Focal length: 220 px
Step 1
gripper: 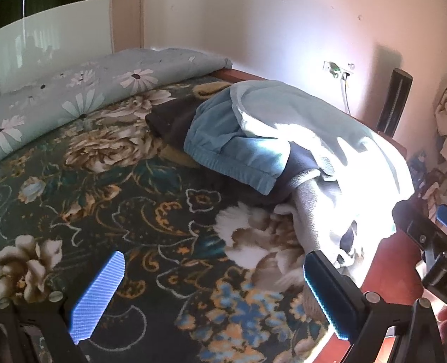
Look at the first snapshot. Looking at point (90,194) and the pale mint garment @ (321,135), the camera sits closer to the pale mint garment @ (321,135).
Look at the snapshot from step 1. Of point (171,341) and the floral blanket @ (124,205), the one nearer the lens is point (171,341).
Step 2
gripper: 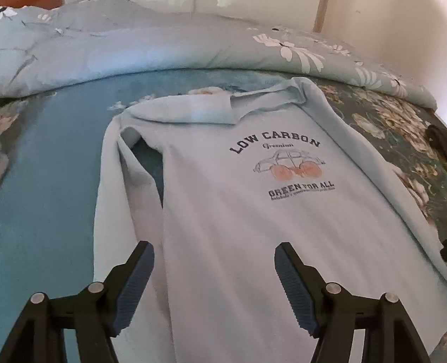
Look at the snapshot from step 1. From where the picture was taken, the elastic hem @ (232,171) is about 273 mm away.
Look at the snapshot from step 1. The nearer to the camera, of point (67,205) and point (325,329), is point (325,329).
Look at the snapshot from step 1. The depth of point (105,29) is 1282 mm.
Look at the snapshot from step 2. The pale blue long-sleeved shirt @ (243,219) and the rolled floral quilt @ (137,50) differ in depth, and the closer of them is the pale blue long-sleeved shirt.
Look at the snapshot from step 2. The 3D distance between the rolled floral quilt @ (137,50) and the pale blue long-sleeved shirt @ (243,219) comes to 460 mm.
